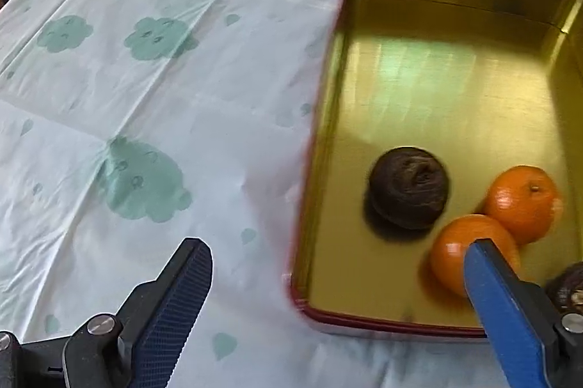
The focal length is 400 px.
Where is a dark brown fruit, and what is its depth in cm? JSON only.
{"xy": [409, 185], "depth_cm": 17.1}
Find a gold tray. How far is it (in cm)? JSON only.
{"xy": [487, 63], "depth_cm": 24.9}
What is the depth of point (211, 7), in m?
0.279
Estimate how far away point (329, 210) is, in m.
0.191
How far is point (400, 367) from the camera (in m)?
0.150
